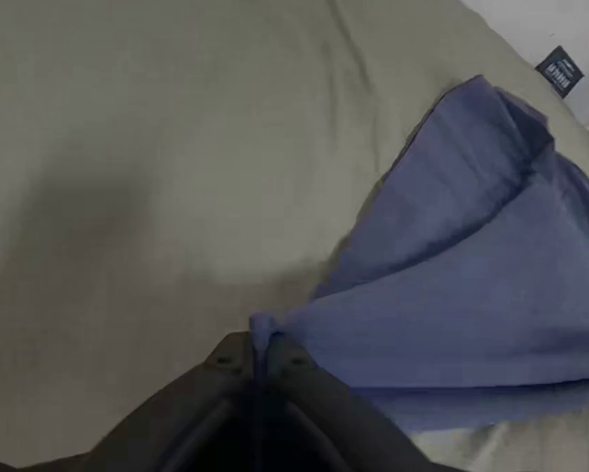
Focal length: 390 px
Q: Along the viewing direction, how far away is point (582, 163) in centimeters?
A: 70.4 cm from the camera.
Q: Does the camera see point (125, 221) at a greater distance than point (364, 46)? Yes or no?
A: no
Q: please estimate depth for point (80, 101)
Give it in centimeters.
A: 14.3 cm.
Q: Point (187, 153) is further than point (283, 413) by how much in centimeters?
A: 7.9 cm more distance.
